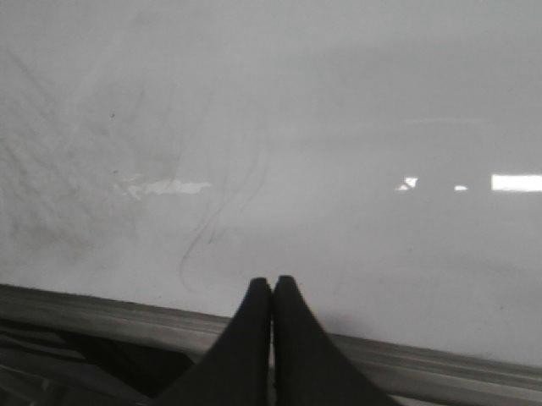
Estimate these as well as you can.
which is nearer, the board at 339,127 or the rail at 85,309
[1] the board
[2] the rail
[1] the board
I want to know how far the point at 464,250 is from the camera.
[1] 0.112 meters
[2] 0.159 meters
[3] 0.079 meters
[2] 0.159 meters
Of the point at 24,134 and the point at 427,117, which has the smaller depth?
[1] the point at 24,134
[2] the point at 427,117
[2] the point at 427,117
